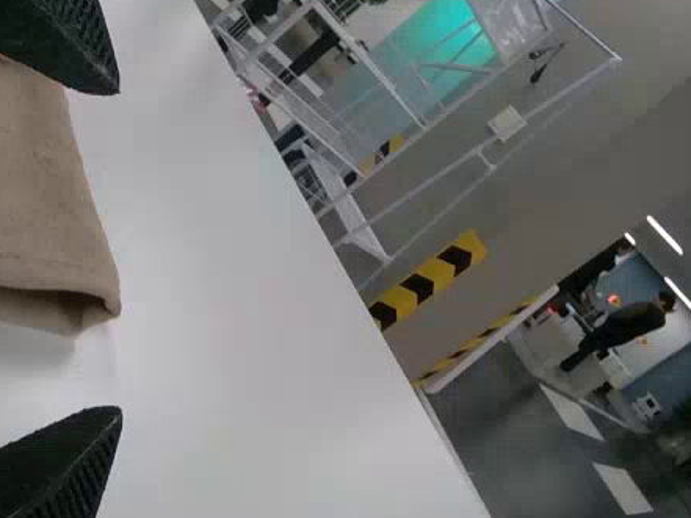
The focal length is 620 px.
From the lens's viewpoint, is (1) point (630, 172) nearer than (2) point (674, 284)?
Yes

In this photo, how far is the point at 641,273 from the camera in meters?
7.577

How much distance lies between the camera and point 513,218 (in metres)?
2.326

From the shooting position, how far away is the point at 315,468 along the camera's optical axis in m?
0.392

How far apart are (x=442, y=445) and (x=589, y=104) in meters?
2.031

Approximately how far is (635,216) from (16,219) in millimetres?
2832

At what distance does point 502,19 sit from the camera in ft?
6.256

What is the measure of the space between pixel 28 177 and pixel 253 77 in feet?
5.058

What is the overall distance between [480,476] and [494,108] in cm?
193.7

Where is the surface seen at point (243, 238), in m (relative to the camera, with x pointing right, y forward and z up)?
(-0.088, 0.540, 0.018)

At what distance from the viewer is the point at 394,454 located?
0.493 meters

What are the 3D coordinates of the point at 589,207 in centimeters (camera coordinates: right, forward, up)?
(100.2, 249.1, 21.3)

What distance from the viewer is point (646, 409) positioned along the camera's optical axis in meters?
9.126

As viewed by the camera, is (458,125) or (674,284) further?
(674,284)

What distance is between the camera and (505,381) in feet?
17.458

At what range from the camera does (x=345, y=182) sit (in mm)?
2772

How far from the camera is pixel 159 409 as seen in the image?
1.031ft

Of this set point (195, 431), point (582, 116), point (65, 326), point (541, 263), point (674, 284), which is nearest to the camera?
point (65, 326)

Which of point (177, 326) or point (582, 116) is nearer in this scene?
point (177, 326)

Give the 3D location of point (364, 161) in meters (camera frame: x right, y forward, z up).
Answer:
(0.086, 2.780, 0.440)

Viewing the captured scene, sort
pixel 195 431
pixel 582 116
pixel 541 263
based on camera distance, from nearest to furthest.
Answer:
pixel 195 431, pixel 582 116, pixel 541 263

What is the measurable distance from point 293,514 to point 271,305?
0.186m

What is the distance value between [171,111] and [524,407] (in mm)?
5102
